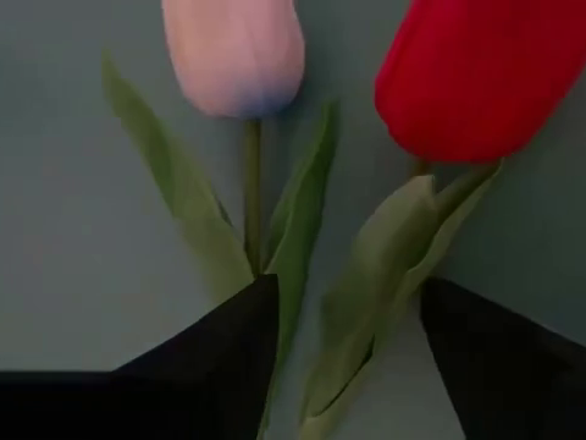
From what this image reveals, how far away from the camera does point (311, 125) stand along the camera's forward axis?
10.7cm

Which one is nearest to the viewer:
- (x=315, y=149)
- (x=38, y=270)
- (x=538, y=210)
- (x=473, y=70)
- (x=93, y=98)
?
(x=473, y=70)

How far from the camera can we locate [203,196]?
0.116 meters

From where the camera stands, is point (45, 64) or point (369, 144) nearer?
point (369, 144)

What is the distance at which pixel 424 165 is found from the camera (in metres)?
0.094

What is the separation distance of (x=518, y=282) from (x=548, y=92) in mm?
45

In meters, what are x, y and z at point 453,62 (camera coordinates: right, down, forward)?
(0.027, -0.027, 0.066)

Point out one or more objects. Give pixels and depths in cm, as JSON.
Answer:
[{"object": "red tulip", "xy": [487, 73], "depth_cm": 6.5}, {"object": "white tulip", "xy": [233, 49], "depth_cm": 8.8}]

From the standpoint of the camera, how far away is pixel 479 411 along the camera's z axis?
0.076 m

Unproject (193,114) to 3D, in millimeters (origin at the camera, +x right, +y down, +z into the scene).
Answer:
(-31, -33, 127)

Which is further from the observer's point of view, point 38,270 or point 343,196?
point 38,270

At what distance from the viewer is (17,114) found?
0.576ft

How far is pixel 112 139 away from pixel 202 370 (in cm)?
11.7

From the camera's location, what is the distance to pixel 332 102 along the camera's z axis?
10.5 cm

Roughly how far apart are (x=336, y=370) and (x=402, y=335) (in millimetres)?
22

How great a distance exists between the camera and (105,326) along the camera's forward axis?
0.563 feet

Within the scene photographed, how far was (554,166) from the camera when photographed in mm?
82

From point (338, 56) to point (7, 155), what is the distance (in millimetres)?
162
